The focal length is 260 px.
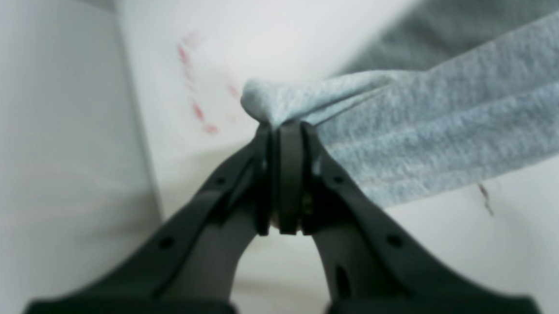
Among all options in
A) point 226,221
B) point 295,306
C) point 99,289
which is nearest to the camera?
point 99,289

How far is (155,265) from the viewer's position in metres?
0.056

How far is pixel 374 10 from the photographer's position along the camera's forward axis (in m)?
0.261

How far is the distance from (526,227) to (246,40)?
35.8cm

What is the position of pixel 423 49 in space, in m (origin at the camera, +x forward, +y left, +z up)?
(0.232, -0.129, 0.096)

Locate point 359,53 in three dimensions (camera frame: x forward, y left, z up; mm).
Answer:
(270, -83, 107)

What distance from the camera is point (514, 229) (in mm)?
204

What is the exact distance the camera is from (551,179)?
189 mm

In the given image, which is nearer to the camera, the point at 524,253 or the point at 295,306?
the point at 524,253

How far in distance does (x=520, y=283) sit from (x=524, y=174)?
8.7 cm

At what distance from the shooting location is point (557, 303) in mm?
191

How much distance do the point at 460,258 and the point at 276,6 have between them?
339 mm

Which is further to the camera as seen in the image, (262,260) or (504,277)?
(262,260)

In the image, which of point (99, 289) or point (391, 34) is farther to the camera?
point (391, 34)

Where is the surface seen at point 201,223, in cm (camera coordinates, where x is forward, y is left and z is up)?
(6.8, 2.0, -1.7)

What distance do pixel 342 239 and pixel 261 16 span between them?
0.343m

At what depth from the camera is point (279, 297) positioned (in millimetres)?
323

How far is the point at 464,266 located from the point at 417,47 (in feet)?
0.647

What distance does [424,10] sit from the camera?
0.232 m

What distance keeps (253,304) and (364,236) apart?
1.102 ft

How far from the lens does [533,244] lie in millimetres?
198

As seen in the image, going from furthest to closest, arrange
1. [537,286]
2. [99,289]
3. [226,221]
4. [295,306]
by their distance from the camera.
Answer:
[295,306] → [537,286] → [226,221] → [99,289]

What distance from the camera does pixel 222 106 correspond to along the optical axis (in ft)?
1.276
